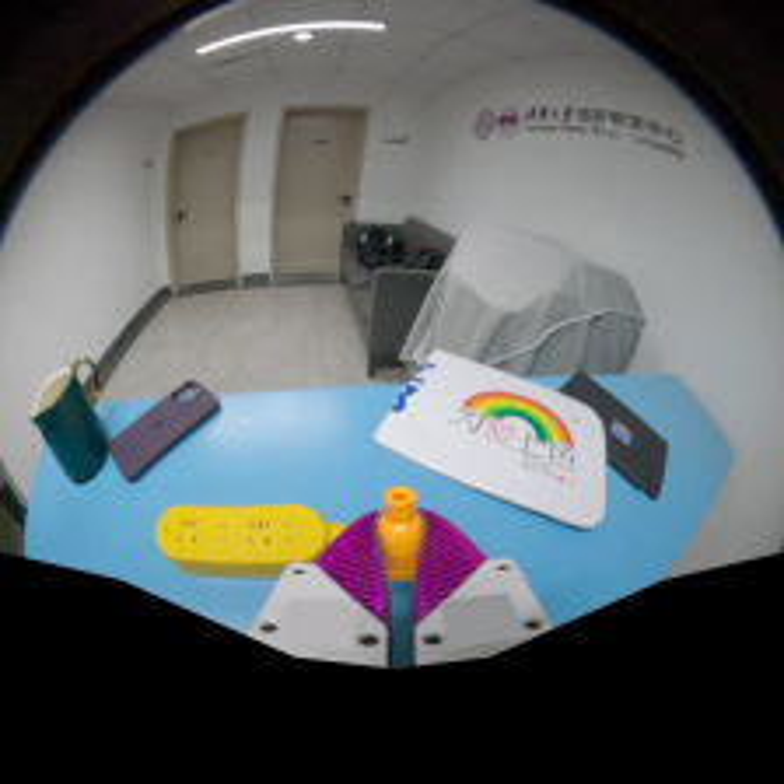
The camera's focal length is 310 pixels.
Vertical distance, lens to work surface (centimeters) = 26.1
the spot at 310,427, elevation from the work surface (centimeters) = 0.0
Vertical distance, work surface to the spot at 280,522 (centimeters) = 3.2
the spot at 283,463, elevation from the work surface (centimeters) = 0.0
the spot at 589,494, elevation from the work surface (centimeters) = 1.6
